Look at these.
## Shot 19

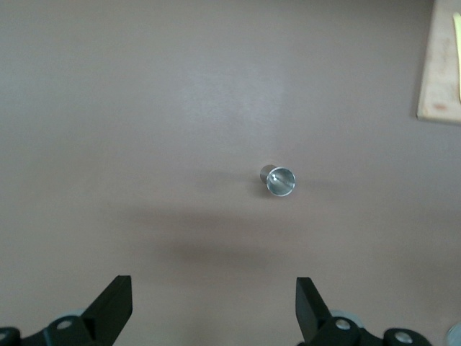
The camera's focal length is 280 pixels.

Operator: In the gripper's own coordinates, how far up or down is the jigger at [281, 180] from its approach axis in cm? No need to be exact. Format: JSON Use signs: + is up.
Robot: {"up_cm": 3}
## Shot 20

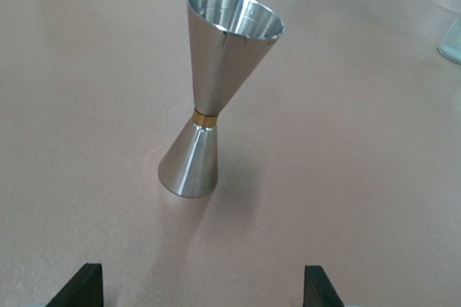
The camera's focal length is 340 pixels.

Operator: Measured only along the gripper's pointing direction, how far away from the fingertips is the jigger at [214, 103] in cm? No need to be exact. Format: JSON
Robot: {"result_cm": 2}
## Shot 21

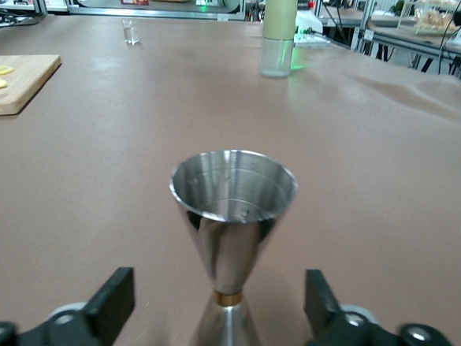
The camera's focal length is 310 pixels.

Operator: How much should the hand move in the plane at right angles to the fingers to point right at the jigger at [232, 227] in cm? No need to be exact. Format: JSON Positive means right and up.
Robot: {"right_cm": 1, "up_cm": 4}
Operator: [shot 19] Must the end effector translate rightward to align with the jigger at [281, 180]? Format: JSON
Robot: {"result": true}
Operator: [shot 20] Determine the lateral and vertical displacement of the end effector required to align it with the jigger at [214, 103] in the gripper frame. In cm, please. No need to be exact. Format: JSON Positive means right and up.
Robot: {"right_cm": 0, "up_cm": 8}
